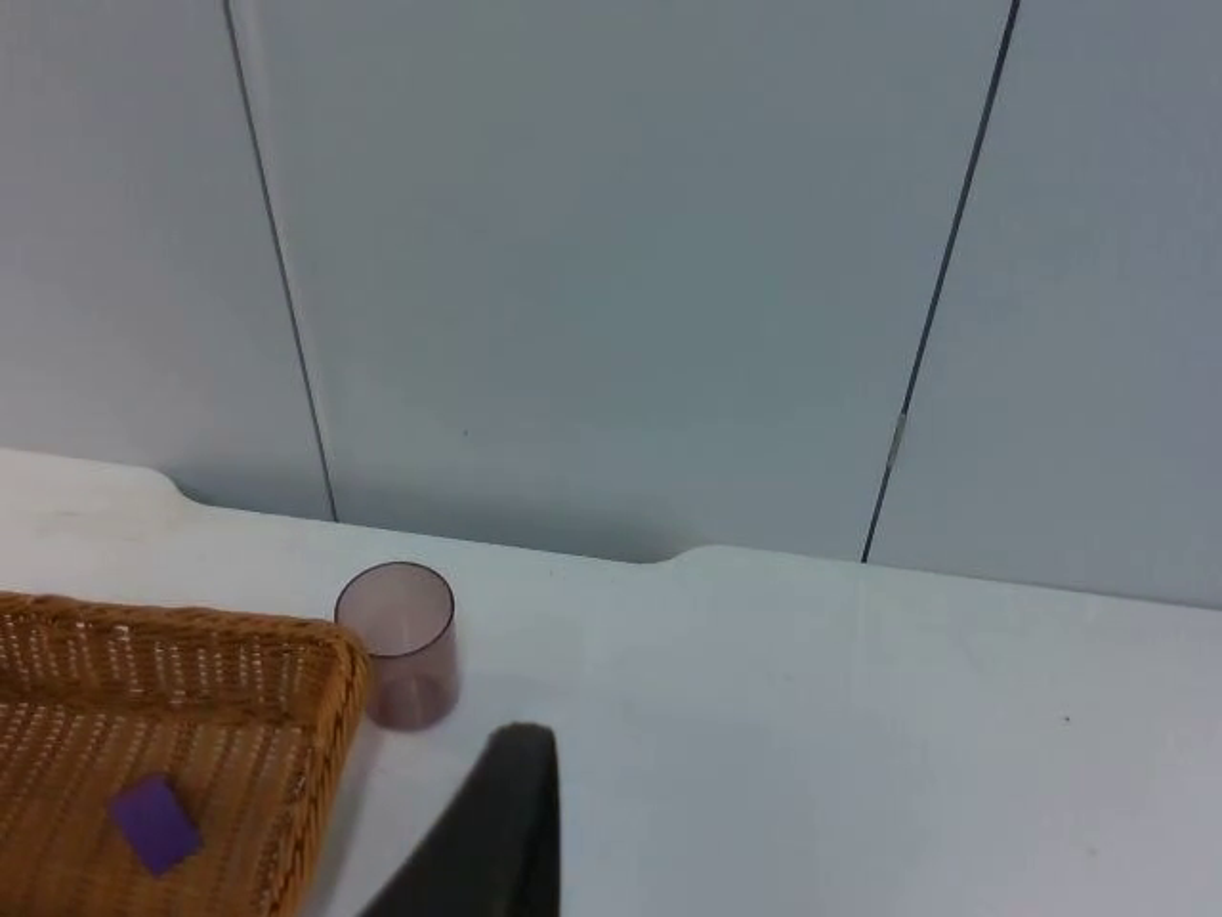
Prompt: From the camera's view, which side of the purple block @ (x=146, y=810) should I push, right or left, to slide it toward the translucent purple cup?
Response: left

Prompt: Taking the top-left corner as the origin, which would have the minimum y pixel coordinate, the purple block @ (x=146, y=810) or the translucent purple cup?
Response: the translucent purple cup

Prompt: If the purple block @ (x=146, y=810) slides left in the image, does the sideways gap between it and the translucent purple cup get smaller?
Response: no

